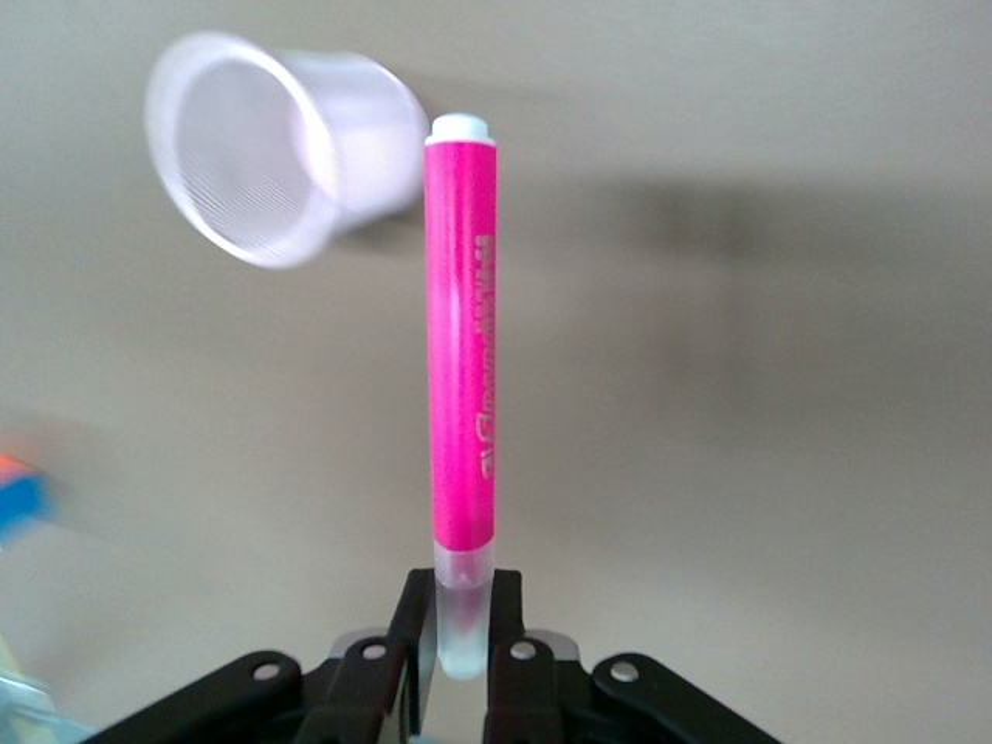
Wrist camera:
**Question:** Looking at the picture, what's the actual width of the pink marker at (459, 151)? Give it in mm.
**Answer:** approximately 14 mm

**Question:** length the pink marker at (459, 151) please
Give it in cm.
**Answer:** approximately 13.1 cm

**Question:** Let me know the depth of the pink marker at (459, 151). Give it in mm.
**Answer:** approximately 113 mm

